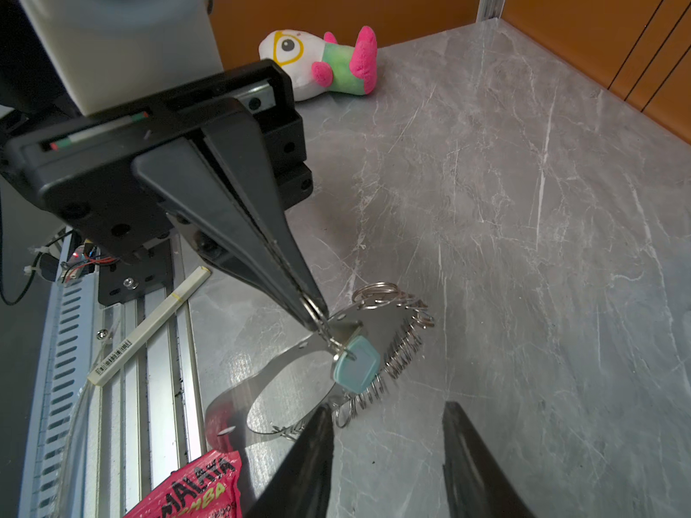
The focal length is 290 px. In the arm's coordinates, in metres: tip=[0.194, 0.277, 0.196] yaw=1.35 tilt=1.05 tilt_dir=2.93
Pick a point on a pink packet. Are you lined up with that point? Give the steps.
Pink packet: at (200, 493)
Spot straight below the gripper: (390, 445)
Offset right in the picture: about -0.148 m
Offset up in the picture: about -0.032 m
Picture right, in the arm's axes = (cos(yaw), sin(yaw)) = (cos(1.35), sin(1.35)) = (0.219, 0.976)
Picture up, in the arm's axes = (-sin(yaw), cos(yaw)) = (-0.976, 0.219)
Move = offset right * picture right + offset up * picture up = -0.148 * (0.219, 0.976) + (-0.032) * (-0.976, 0.219) = (-0.001, -0.151) m
Target = tip + move = (0.194, 0.277) + (-0.001, -0.151) = (0.193, 0.126) m
Distance to move = sqrt((-0.001)^2 + (-0.151)^2) = 0.151 m
Lined up (within 0.02 m)? 0.151 >= 0.02, so no
